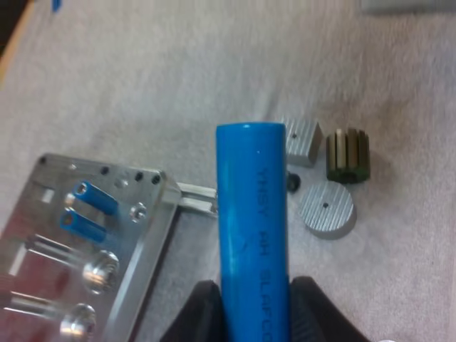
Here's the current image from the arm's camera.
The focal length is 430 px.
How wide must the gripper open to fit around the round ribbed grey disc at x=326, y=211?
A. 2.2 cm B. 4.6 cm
B
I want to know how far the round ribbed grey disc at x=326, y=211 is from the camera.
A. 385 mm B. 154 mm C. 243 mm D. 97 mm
A
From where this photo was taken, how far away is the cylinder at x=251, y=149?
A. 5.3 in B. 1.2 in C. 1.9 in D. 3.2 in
D
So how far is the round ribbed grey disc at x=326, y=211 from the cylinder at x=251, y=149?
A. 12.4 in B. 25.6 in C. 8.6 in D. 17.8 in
A
